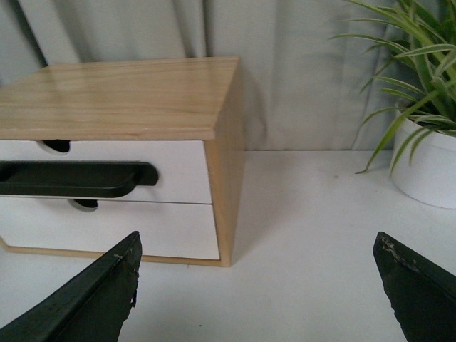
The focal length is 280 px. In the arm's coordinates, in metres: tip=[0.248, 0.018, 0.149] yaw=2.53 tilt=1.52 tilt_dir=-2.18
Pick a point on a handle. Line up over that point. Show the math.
Handle: at (105, 179)
Spot straight below the gripper: below the picture
Error right in the picture ≈ -0.138 m
Error up in the picture ≈ 0.161 m
Picture right, in the arm's axes = (cos(yaw), sin(yaw)) = (cos(2.53), sin(2.53)) = (-0.819, 0.574)
Picture up, in the arm's axes = (-sin(yaw), cos(yaw)) = (-0.574, -0.819)
Move = error right * picture right + error up * picture up = -0.138 * (-0.819, 0.574) + 0.161 * (-0.574, -0.819) = (0.021, -0.211) m
New position = tip + move = (0.248, 0.018) + (0.021, -0.211) = (0.269, -0.193) m
Length of the move = sqrt(0.021^2 + (-0.211)^2) = 0.212 m
Already lined up (within 0.02 m)? 0.212 >= 0.02, so no
